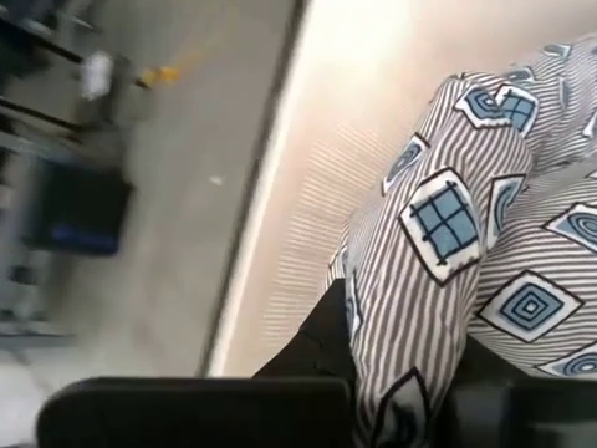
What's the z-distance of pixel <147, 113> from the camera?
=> 277.6 centimetres
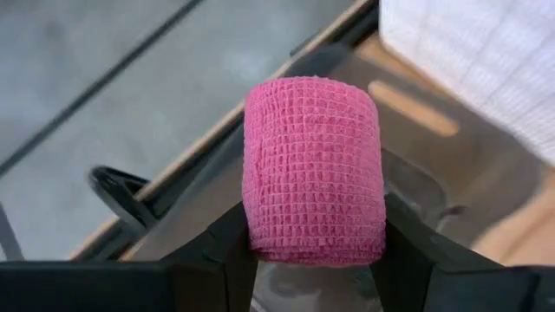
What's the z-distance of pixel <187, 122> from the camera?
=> 125.3 centimetres
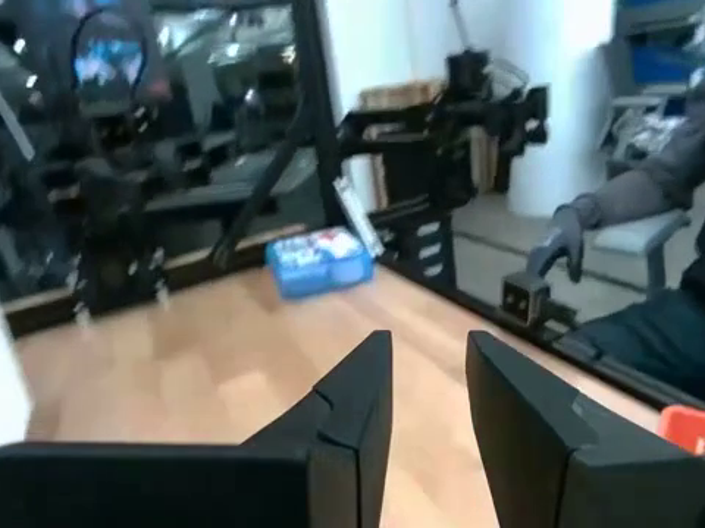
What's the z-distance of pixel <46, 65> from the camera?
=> 62.2 centimetres
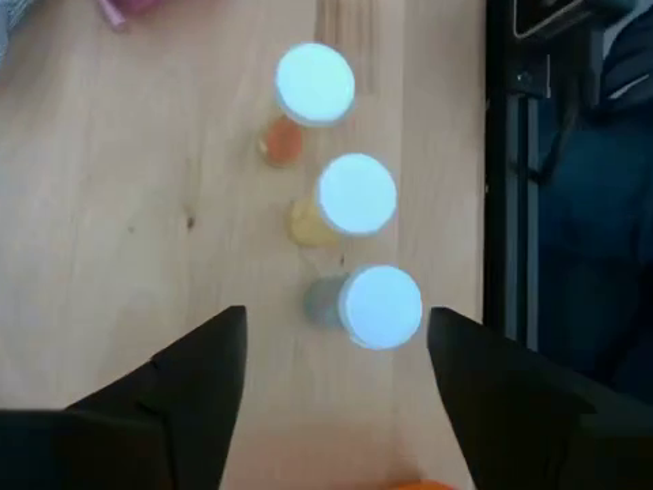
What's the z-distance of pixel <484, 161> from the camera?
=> 24.2 centimetres
